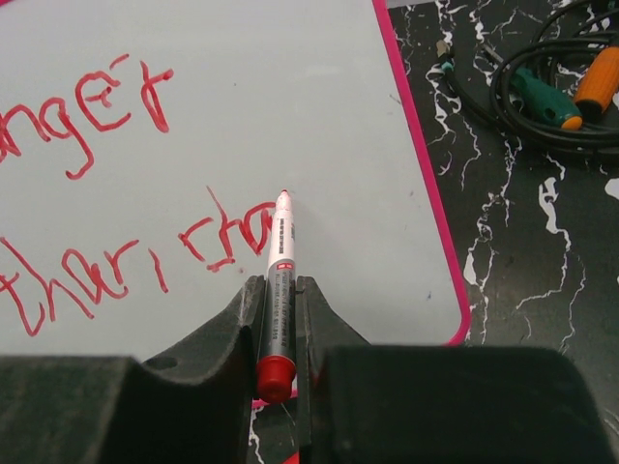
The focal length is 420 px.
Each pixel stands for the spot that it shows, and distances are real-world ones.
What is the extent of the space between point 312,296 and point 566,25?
45.3 centimetres

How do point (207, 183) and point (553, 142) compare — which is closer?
point (207, 183)

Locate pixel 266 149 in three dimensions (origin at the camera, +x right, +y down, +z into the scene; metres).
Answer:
(-0.024, -0.046, 0.232)

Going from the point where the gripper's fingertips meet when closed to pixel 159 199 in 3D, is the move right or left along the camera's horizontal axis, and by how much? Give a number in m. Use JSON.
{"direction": "left", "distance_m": 0.077}

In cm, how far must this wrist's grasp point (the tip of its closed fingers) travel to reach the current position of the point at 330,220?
10.1

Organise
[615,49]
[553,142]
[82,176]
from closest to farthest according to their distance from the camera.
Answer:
1. [82,176]
2. [553,142]
3. [615,49]

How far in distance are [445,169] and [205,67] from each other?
9.18 inches

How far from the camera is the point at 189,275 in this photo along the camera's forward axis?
258 mm

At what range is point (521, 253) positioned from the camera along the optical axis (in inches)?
12.29

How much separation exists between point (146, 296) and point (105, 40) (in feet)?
0.487

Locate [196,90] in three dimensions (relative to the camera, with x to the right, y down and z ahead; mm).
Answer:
(-61, -76, 223)

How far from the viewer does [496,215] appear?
0.334 metres

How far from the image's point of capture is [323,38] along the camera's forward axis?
8.43 inches

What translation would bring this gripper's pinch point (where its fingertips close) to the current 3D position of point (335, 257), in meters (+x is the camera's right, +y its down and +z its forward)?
(0.026, -0.004, 0.102)

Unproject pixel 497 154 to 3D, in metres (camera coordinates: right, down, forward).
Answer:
(0.162, -0.067, 0.364)

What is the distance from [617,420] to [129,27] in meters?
0.348

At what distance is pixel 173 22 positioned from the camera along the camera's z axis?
21.3 cm

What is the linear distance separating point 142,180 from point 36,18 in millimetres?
96

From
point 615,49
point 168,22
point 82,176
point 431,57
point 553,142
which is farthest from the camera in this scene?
point 431,57

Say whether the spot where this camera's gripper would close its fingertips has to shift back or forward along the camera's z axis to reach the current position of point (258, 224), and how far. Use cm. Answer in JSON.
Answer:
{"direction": "forward", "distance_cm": 9.7}

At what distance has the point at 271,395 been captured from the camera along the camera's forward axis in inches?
3.99

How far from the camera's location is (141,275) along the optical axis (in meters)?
0.258

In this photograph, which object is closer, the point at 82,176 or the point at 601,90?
the point at 82,176

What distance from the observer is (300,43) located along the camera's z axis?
21.5 cm

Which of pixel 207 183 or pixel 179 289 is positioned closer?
pixel 207 183

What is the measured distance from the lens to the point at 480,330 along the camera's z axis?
0.957 ft

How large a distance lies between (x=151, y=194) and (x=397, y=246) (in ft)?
0.481
